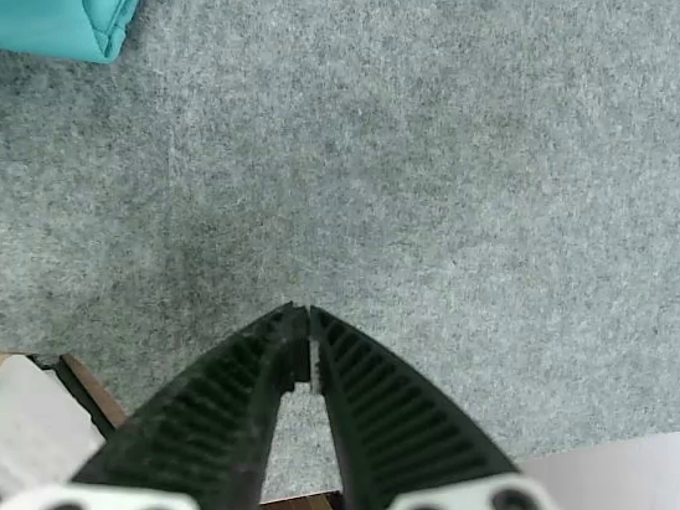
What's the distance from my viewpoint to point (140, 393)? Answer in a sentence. The depth of point (140, 393) is 0.256 m.
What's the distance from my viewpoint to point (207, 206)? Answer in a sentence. The depth of point (207, 206) is 0.253 m.
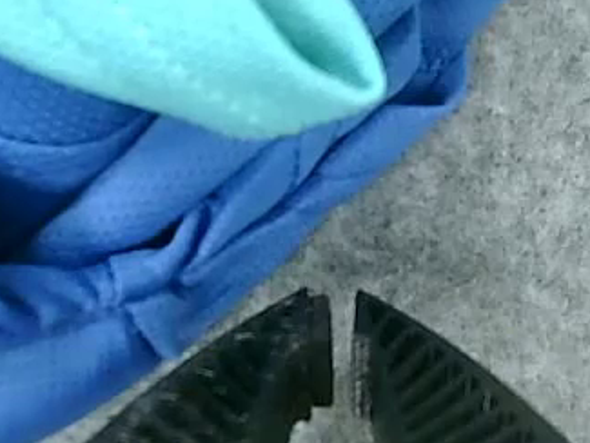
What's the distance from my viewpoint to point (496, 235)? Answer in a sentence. The depth of point (496, 235) is 0.141 m.
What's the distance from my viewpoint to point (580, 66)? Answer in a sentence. The depth of point (580, 66) is 0.143 m.
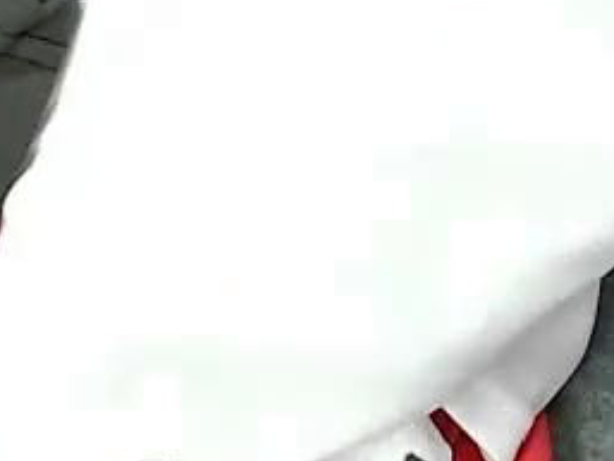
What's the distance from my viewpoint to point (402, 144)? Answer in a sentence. The depth of point (402, 144) is 0.241 m.
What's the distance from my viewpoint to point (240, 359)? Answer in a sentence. The depth of point (240, 359) is 0.241 m.
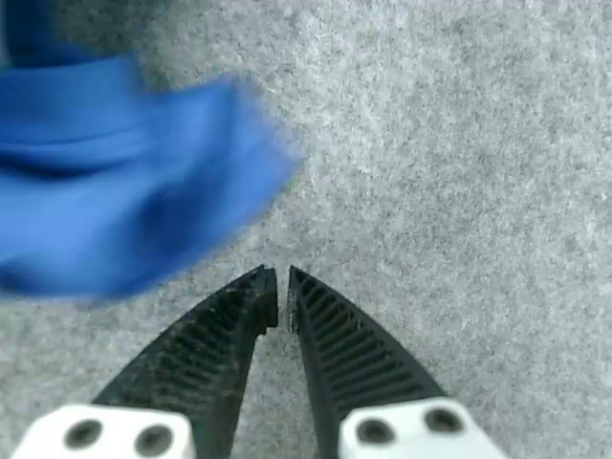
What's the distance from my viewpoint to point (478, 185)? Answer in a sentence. The depth of point (478, 185) is 0.152 m.
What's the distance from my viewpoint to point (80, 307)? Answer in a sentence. The depth of point (80, 307) is 0.129 m.
